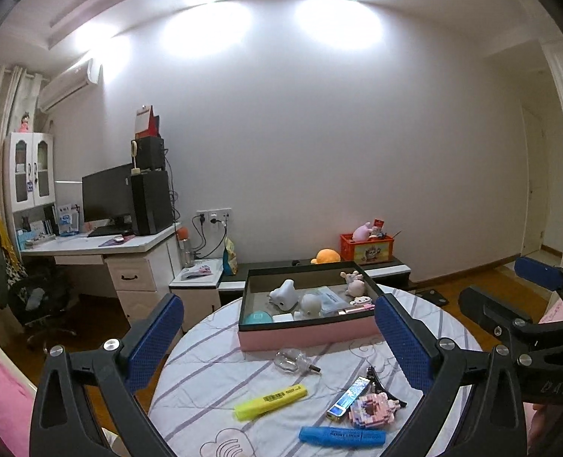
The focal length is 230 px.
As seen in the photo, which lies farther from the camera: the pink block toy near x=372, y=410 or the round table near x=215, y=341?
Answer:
round table
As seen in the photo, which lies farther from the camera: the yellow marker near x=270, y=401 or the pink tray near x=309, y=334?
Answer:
pink tray
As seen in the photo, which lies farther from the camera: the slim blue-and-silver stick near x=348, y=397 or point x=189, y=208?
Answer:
point x=189, y=208
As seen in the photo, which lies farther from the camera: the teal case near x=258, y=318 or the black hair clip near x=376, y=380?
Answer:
teal case
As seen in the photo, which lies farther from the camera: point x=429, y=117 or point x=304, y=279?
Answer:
point x=429, y=117
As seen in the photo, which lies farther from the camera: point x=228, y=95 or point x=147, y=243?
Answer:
point x=228, y=95
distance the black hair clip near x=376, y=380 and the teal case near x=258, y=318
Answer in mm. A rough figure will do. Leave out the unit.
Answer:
236
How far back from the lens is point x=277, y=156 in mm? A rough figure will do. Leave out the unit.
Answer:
1428
